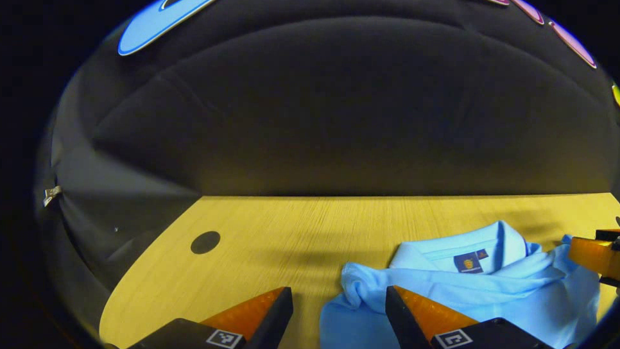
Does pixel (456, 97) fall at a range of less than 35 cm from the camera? yes
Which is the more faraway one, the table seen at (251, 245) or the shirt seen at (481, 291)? the table
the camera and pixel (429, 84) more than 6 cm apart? yes
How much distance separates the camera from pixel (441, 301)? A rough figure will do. 11 cm
